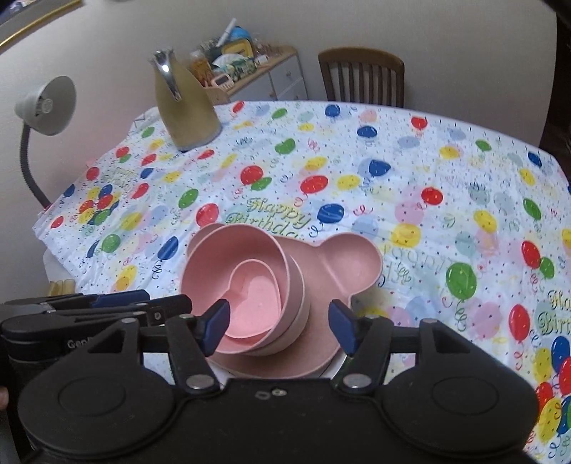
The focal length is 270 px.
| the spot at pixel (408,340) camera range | 8 cm |
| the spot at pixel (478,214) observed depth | 32 cm |
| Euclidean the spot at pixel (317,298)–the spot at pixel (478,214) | 28 cm |
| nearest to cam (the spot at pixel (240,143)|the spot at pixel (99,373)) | the spot at pixel (99,373) |
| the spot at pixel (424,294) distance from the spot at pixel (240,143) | 50 cm |
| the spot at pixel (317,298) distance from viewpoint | 28 cm |
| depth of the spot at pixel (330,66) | 108 cm |
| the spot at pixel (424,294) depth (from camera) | 28 cm |
